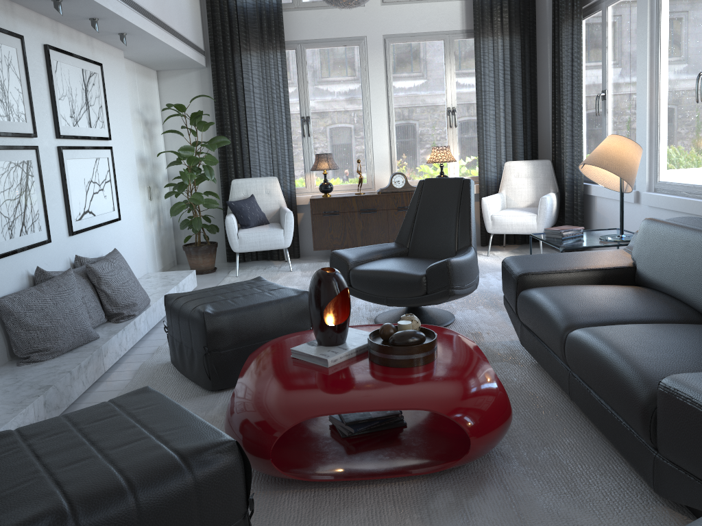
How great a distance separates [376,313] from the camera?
382cm

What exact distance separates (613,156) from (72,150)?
10.3 ft

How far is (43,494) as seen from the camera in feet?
4.12

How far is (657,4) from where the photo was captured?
399cm

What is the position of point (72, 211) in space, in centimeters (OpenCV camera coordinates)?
(-164, -16, 358)

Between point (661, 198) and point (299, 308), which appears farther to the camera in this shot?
point (661, 198)

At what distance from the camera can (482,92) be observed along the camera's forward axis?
227 inches

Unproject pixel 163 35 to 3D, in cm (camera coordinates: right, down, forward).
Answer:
(-136, -147, 441)

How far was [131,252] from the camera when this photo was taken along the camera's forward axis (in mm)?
4554

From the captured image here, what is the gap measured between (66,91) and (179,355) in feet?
5.96

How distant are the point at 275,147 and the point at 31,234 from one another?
2946mm

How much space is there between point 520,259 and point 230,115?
3.60m

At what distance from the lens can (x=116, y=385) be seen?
2873mm

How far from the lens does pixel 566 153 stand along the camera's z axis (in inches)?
208

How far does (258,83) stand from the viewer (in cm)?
570

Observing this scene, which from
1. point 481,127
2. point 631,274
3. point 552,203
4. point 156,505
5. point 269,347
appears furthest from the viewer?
point 481,127

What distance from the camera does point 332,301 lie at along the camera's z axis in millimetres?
2290

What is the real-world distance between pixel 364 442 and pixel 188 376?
1101mm

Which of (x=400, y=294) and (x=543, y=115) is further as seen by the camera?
(x=543, y=115)

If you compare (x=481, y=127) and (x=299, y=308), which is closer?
(x=299, y=308)

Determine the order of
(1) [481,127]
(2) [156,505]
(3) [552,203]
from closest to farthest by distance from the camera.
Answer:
(2) [156,505]
(3) [552,203]
(1) [481,127]

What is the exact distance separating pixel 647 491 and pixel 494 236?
432cm

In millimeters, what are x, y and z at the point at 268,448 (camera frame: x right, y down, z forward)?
(-243, 617, 1787)
